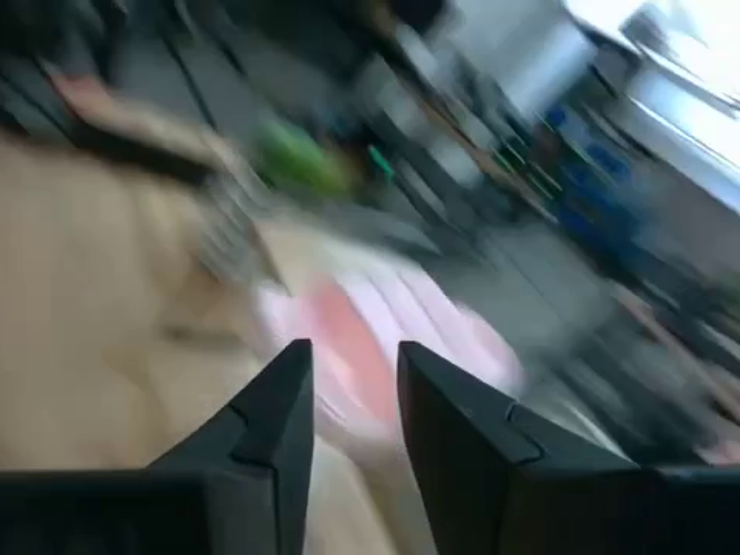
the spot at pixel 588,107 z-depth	14 ft
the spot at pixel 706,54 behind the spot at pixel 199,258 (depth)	12 ft
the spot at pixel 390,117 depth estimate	12 ft
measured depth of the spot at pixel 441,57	14 ft
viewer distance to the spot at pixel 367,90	14 ft
